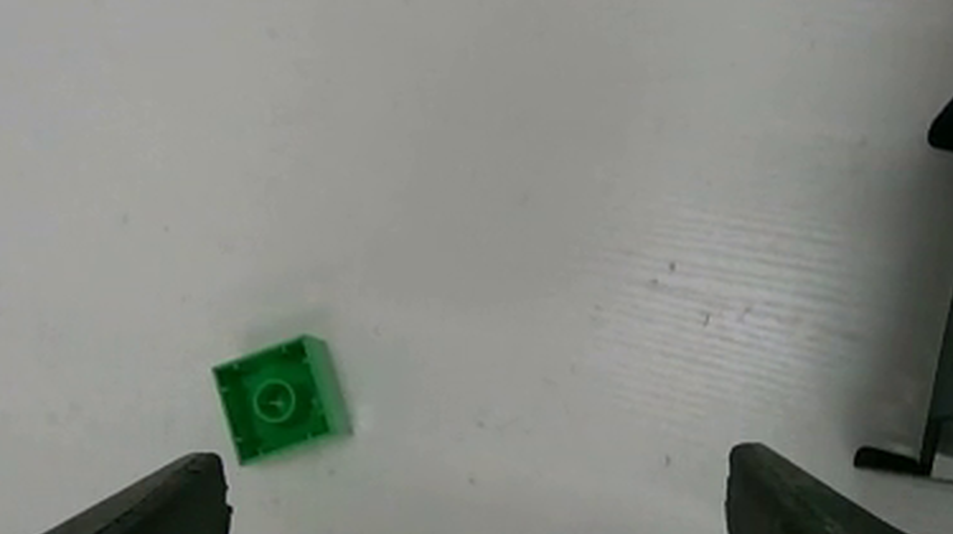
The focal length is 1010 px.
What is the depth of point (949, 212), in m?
0.299
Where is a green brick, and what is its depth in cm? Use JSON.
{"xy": [283, 395], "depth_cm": 30.7}
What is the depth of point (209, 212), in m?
0.334
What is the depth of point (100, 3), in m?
0.347
